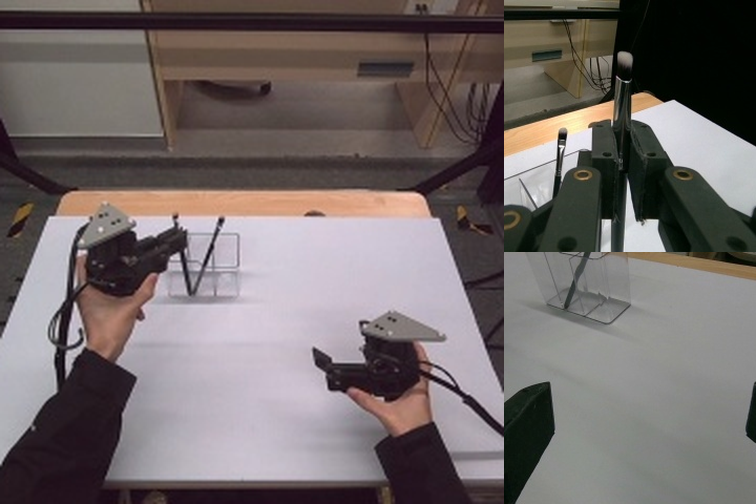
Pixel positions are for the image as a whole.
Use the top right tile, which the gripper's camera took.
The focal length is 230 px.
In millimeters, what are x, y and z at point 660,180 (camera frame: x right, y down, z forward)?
(10, 19, 80)

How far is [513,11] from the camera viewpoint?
2.839 feet

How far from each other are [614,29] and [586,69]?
378 mm

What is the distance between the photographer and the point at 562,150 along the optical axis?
0.241 m

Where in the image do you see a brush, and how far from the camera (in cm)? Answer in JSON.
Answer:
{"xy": [622, 115], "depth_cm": 9.6}

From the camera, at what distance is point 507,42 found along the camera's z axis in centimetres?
121.9

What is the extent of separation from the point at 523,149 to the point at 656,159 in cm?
39.2

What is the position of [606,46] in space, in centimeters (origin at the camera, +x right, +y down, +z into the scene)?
(-18.8, -62.2, 177.6)

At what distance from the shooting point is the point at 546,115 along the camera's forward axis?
1.538 m

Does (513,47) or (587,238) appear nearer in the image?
(587,238)

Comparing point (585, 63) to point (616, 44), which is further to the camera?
point (585, 63)

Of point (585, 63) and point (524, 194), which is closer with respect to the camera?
point (524, 194)

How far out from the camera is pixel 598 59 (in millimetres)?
1904

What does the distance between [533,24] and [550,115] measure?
0.594 meters

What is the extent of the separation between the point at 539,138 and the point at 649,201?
409 mm

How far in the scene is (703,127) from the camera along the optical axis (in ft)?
1.874

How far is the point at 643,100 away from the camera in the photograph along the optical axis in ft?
2.233

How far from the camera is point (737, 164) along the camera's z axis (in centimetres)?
47.9
